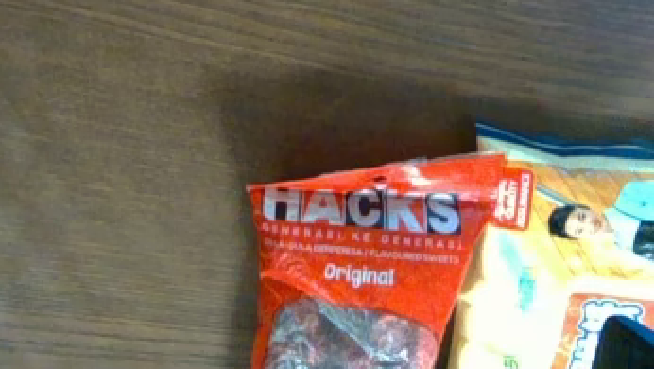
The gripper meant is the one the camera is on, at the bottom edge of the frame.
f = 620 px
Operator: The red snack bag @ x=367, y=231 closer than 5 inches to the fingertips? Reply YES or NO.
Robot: NO
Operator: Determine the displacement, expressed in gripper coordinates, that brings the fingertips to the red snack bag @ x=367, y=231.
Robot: 1.2 inches to the right, 3.3 inches down, 6.1 inches forward
